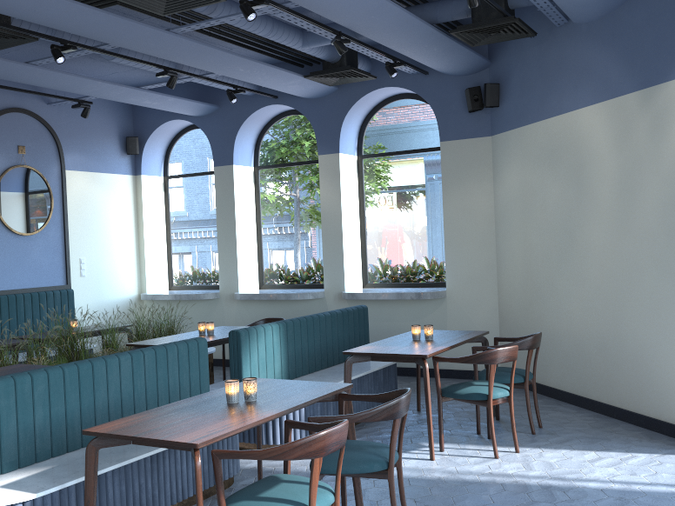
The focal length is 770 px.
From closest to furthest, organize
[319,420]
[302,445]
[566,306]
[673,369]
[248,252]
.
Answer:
[302,445] < [319,420] < [673,369] < [566,306] < [248,252]

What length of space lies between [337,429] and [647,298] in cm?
374

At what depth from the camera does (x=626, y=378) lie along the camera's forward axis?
6438mm

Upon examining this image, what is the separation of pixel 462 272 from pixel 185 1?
4.48m

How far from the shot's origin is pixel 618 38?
635 centimetres

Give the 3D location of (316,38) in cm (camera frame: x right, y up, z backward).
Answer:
(-21, 213, -768)

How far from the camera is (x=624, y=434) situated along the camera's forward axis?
6.06 metres

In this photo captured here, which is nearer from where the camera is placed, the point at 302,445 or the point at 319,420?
the point at 302,445

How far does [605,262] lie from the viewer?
663 cm

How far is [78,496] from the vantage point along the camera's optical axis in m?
3.90

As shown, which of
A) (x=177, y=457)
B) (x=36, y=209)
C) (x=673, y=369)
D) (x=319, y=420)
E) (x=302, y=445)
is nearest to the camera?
(x=302, y=445)

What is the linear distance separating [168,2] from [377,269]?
493 centimetres

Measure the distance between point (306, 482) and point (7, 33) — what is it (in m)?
4.78

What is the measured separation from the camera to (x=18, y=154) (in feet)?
30.2

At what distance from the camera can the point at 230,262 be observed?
1020cm

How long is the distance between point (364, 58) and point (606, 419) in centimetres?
480

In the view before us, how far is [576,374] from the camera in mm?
7129

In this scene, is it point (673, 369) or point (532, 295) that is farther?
point (532, 295)

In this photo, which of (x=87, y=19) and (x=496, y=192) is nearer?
(x=87, y=19)

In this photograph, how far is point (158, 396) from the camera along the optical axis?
5.04 m

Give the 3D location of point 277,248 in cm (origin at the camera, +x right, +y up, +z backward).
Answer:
(-81, 6, -1043)

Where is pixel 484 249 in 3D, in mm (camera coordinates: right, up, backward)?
(1622, 33, -8542)

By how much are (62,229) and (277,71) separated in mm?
3653
